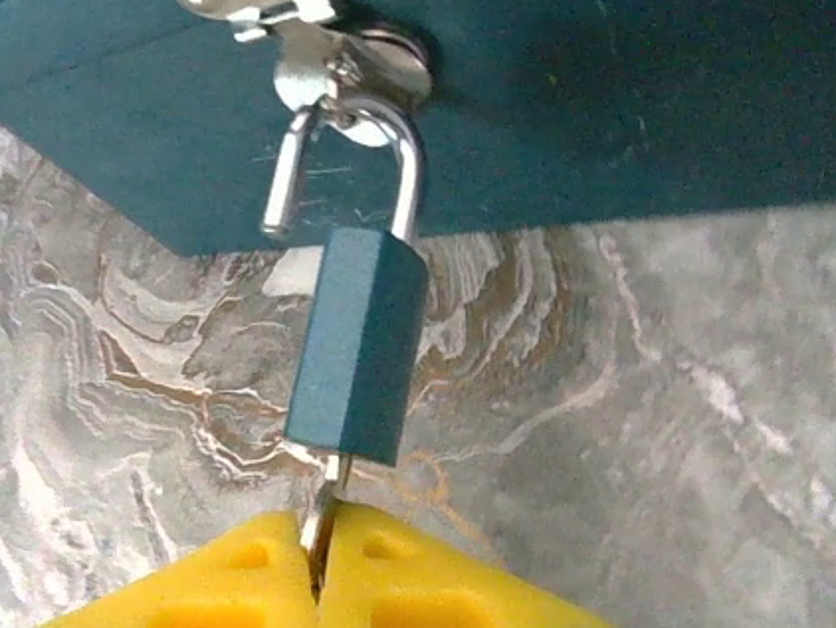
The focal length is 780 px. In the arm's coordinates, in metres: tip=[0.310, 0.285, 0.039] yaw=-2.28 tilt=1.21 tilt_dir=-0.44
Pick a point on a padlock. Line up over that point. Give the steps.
Padlock: at (349, 403)
Where the gripper would land: (415, 602)
Offset right in the image ~ 0.017 m, ignoring height (the point only appears left of the landing spot because of the viewpoint)
Offset up in the image ~ 0.008 m
Image right, in the arm's axes = (cos(yaw), sin(yaw)) = (cos(-2.28), sin(-2.28)) = (-0.651, -0.759)
Image up, in the arm's axes = (-sin(yaw), cos(yaw)) = (0.759, -0.651)
Move = offset right * image right + offset up * image up = 0.017 * (-0.651, -0.759) + 0.008 * (0.759, -0.651) = (-0.005, -0.018) m
Goal = tip + move = (0.310, 0.285) + (-0.005, -0.018) = (0.305, 0.267) m
Distance to move = sqrt((-0.005)**2 + (-0.018)**2) = 0.019 m
Already lined up (within 0.02 m)? 0.019 < 0.02, so yes
